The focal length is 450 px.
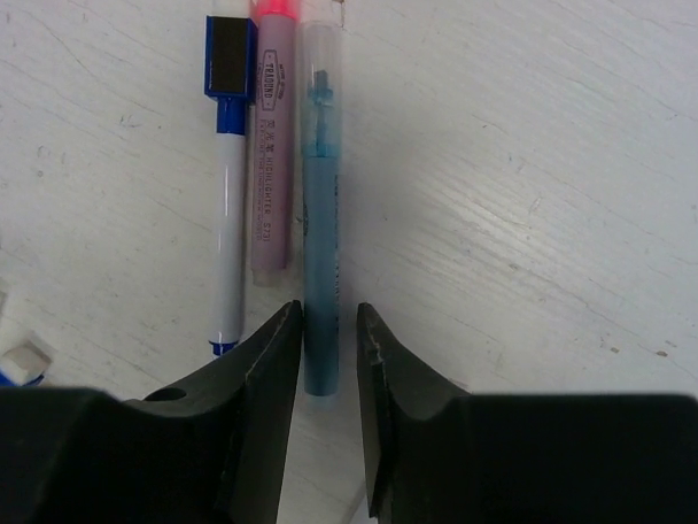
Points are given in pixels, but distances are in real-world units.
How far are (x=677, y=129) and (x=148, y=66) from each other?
0.546ft

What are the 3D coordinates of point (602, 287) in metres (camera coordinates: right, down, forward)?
(0.082, 0.008, 0.144)

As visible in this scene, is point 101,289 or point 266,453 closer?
point 266,453

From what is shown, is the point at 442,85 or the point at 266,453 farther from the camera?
the point at 442,85

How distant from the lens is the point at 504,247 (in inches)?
5.69

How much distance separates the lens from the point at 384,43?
0.138 metres

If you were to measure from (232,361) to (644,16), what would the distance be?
0.496 ft

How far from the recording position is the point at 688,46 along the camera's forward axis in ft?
0.436

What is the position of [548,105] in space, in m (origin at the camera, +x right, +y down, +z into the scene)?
(0.061, -0.048, 0.138)

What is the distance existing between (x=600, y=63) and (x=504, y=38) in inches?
1.18

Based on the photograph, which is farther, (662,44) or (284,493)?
(284,493)

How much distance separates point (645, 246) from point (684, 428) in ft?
0.423

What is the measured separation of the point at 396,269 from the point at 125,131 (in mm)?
100

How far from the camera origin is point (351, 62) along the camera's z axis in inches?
5.48

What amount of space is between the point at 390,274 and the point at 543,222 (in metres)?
0.051

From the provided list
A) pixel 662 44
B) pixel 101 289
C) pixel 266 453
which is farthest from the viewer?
pixel 101 289

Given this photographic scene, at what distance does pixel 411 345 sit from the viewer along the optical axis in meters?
0.151

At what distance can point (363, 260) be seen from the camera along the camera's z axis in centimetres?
14.8

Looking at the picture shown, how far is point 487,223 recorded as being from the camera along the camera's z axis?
14.4cm

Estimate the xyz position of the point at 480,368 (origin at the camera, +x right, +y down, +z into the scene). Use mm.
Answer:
(44, 36, 151)

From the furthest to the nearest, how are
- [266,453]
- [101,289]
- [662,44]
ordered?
[101,289] > [662,44] > [266,453]

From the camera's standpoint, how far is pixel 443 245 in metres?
0.146

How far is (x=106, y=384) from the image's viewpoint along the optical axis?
0.160 meters
